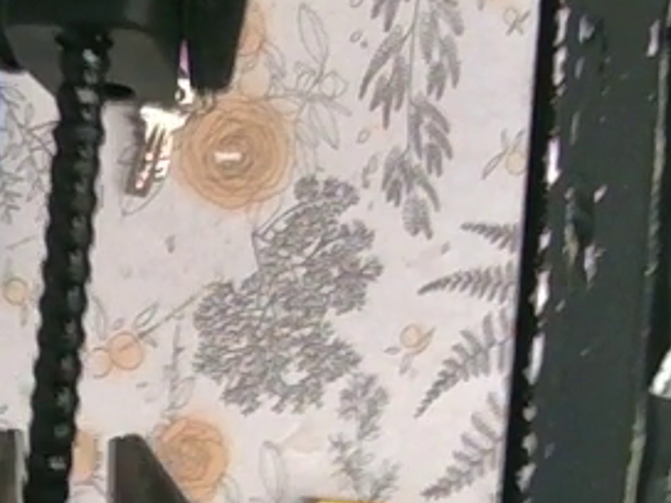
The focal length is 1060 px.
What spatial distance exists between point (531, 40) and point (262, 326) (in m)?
0.142

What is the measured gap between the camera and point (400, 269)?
15.26 inches

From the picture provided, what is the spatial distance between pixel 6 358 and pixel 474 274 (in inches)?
6.63

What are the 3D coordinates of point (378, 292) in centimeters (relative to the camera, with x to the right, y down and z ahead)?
(1.3, 1.5, 38.4)

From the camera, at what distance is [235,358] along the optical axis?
0.364 m

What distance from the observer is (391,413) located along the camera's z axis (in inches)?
15.14

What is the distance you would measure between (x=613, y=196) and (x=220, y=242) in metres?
0.148

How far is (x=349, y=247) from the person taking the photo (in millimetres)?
381

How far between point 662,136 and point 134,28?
34.5 cm

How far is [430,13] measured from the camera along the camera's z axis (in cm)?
39.5

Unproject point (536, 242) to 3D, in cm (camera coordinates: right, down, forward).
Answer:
(6.9, -0.2, 40.8)

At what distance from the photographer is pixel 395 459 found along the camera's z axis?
1.262ft

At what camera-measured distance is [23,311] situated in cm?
33.7

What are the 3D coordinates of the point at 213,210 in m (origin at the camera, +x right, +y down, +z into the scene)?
(-0.042, -0.014, 0.363)

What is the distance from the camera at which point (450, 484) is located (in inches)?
15.43

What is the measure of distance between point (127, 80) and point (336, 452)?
0.269 meters

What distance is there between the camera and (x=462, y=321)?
396mm

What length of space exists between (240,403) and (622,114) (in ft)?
0.576
